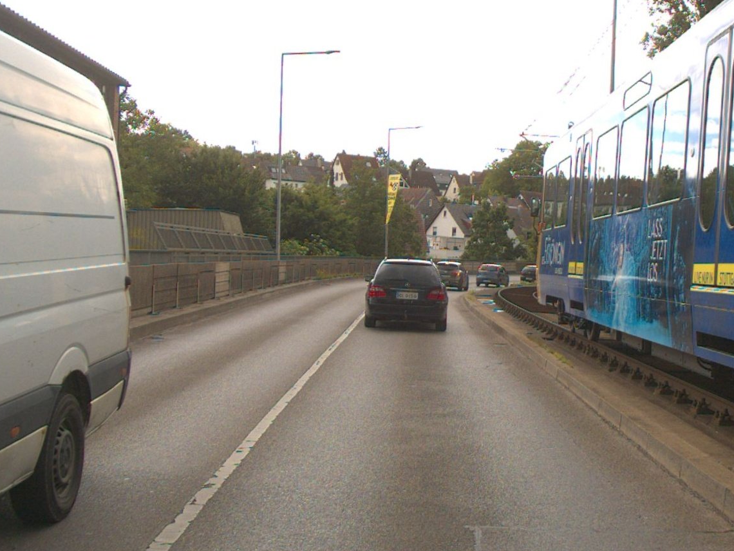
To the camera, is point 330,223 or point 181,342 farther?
point 330,223

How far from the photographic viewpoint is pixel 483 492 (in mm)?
6846

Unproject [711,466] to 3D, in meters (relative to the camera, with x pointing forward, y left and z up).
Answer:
(6.90, -2.33, -1.23)

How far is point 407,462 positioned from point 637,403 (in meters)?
3.20

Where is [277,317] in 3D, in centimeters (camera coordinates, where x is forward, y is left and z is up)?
(2472, 209, -94)

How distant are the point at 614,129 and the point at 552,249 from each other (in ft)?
17.8

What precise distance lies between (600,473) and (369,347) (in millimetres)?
10369

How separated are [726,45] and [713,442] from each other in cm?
311

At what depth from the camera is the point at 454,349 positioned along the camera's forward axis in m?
18.1

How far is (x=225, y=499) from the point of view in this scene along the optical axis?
21.8 feet

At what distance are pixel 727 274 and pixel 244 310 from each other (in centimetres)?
1958

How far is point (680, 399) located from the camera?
10873mm

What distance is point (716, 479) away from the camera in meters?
6.69

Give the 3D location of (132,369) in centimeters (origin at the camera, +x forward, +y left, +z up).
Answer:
(717, 157, -60)

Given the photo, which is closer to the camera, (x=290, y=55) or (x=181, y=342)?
(x=181, y=342)

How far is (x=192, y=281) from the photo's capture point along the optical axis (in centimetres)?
2379

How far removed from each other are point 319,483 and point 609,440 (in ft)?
9.52

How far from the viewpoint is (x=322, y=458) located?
26.2ft

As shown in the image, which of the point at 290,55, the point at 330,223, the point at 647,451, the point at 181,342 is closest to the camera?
the point at 647,451

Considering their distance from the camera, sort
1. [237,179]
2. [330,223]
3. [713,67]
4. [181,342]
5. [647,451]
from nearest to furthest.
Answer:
[647,451], [713,67], [181,342], [237,179], [330,223]

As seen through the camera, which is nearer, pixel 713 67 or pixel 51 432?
pixel 51 432

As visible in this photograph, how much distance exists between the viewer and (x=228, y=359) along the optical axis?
1506 centimetres

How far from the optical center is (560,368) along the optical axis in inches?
540
